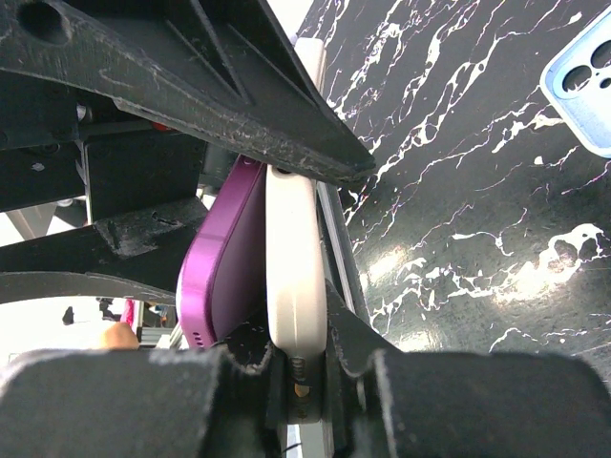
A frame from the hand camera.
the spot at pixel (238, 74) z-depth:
10 centimeters
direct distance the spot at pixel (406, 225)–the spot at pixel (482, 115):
11 centimeters
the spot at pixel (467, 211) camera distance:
28 centimeters
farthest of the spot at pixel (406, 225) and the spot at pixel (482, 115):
the spot at pixel (406, 225)
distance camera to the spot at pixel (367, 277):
37 centimeters
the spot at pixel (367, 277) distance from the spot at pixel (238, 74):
29 centimeters
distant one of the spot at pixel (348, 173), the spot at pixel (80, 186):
the spot at pixel (80, 186)
